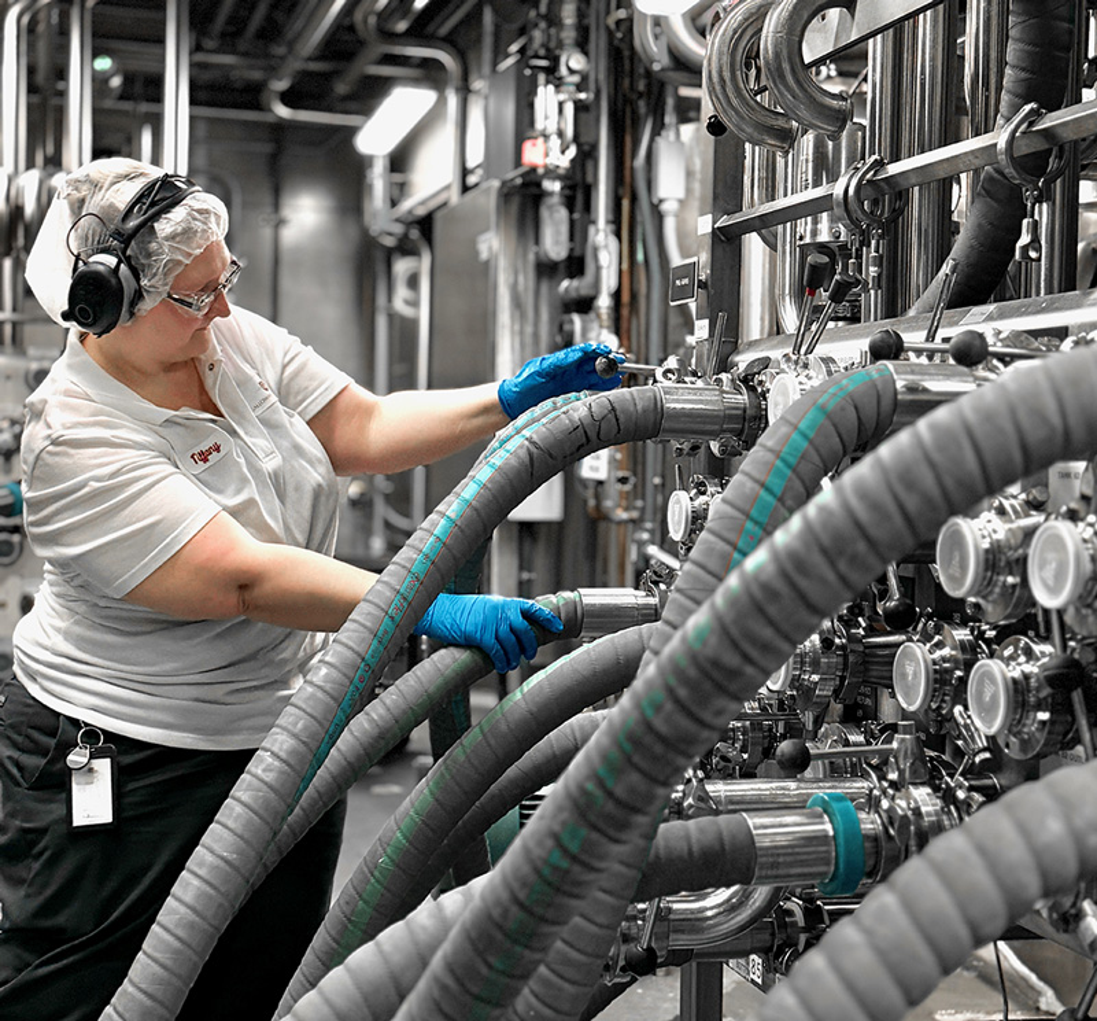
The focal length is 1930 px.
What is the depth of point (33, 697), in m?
2.888
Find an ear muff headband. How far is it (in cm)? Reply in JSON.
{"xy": [111, 265], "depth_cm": 269.7}
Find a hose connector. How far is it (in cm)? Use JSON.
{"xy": [709, 412], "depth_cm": 246.6}
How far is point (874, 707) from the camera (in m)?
2.408
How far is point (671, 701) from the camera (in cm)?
182.1
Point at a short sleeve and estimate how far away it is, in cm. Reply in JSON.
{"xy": [110, 509], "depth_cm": 269.0}
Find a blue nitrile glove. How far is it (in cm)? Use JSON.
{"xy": [488, 626], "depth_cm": 257.6}
